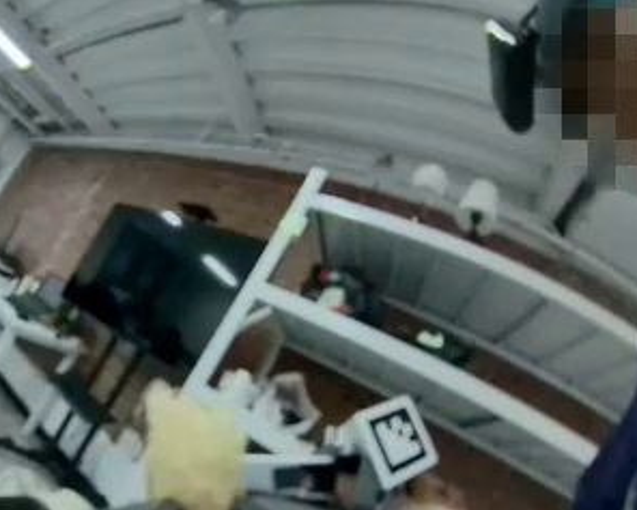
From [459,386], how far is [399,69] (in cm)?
161.2

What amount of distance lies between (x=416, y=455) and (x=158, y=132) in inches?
133.39

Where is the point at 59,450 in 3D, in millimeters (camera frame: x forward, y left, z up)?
(1286, 1530, -1163)

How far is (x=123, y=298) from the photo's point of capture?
1382 millimetres

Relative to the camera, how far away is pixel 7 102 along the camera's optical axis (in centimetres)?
273.8

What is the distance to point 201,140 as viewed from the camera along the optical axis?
244.0 centimetres

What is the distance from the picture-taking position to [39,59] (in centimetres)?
216.7

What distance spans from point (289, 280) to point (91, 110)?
2.905 metres

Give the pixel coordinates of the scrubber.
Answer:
(194, 437)

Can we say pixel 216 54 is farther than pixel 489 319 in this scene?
Yes

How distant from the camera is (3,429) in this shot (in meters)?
1.110

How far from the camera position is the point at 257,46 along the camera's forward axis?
195.1 centimetres

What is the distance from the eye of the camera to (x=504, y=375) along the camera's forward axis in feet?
4.868

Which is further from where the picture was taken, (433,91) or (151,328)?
(433,91)

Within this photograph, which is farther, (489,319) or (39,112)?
(39,112)

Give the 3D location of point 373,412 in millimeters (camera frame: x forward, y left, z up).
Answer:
(254, -51, -125)

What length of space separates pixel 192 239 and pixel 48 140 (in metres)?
3.467

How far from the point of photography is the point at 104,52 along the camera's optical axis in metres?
2.236
